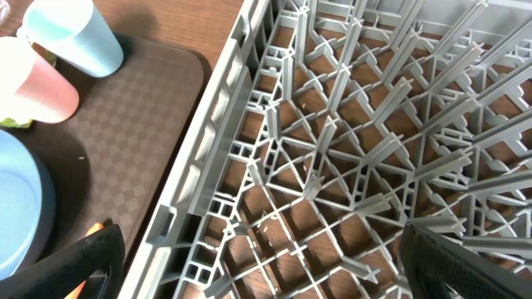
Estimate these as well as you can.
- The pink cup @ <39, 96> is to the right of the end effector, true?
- No
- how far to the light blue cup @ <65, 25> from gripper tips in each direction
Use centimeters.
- 24.2 cm to the left, 7.2 cm up and 28.2 cm forward
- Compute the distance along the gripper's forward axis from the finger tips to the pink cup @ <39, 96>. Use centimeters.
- About 21.2 cm
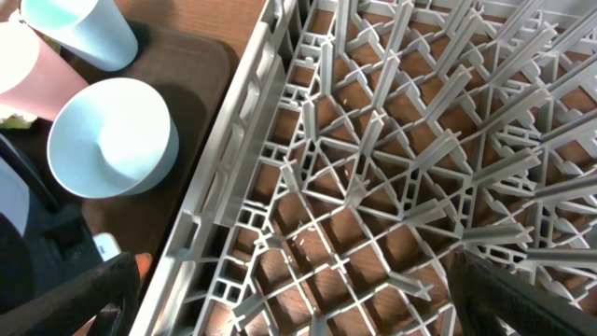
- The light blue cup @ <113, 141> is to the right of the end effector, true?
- No
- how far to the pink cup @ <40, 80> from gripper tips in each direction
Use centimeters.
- 23.5 cm to the left, 2.9 cm up and 20.9 cm forward
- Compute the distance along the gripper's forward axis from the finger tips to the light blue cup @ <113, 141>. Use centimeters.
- About 23.6 cm
